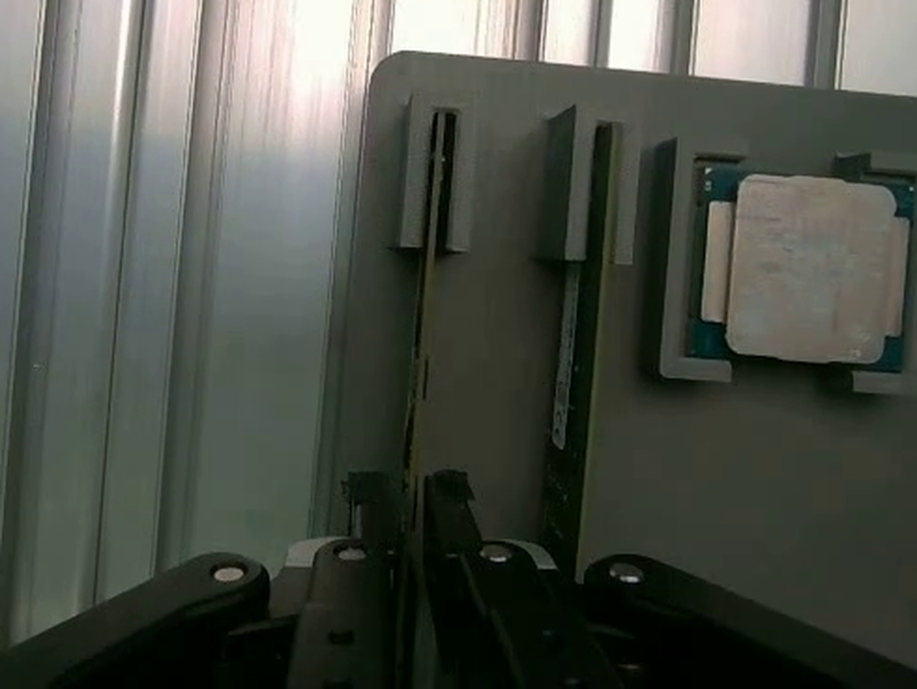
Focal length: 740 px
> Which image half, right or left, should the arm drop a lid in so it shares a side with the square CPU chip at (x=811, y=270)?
Right.
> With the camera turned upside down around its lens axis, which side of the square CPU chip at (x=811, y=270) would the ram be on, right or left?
Right.
